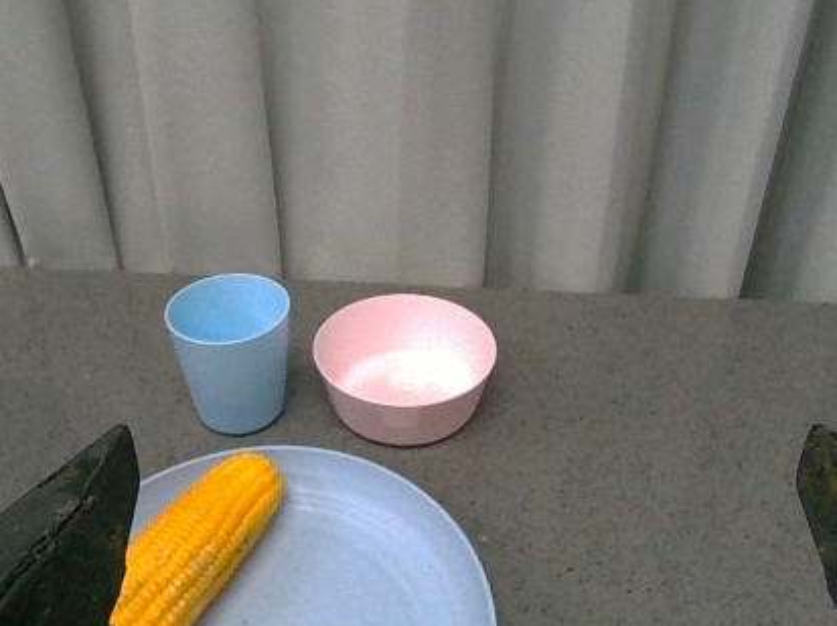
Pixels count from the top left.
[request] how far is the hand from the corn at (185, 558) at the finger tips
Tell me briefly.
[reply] The corn at (185, 558) lies roughly 32.2 centimeters from the fingertips.
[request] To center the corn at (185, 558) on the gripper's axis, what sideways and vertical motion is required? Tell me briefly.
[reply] Go 10.4 centimeters to the left and 24.2 centimeters down.
